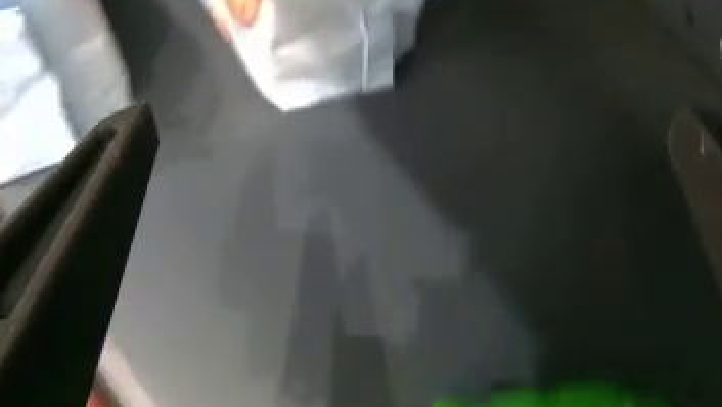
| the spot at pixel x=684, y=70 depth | 32 cm |
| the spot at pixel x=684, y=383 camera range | 27 cm |
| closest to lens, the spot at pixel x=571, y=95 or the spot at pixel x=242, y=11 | the spot at pixel x=242, y=11 |
